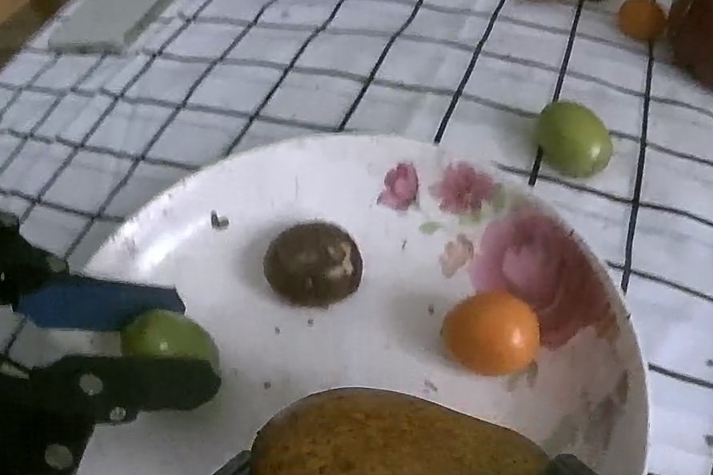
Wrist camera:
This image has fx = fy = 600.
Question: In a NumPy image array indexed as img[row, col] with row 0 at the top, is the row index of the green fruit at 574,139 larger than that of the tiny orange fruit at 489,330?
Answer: no

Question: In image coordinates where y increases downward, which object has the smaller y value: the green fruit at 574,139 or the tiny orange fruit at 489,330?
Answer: the green fruit

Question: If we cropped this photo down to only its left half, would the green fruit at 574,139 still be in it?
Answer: no

